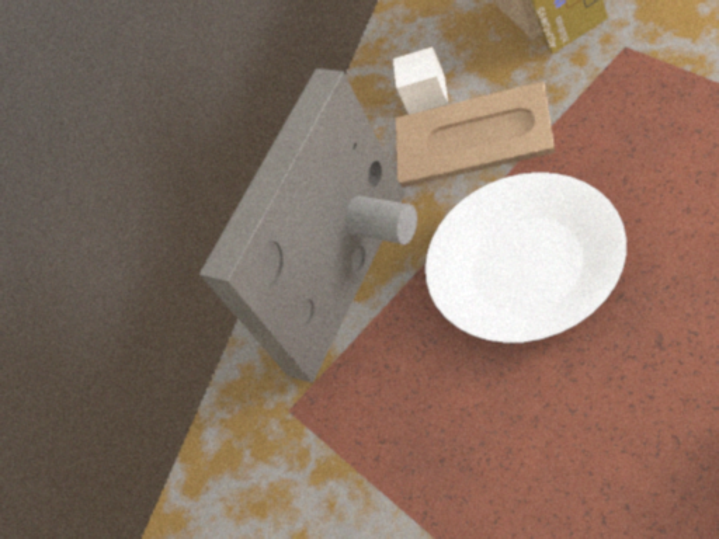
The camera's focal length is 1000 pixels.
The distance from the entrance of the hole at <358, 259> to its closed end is 0.4 cm.
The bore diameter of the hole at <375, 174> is 2.5 cm.
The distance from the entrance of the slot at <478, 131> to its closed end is 0.6 cm.
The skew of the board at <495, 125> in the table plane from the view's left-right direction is 0°.
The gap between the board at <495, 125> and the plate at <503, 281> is 3.8 cm.
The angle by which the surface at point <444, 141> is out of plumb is 90°.
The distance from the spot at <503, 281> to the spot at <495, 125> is 18.7 cm.
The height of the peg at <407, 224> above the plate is 5.4 cm.
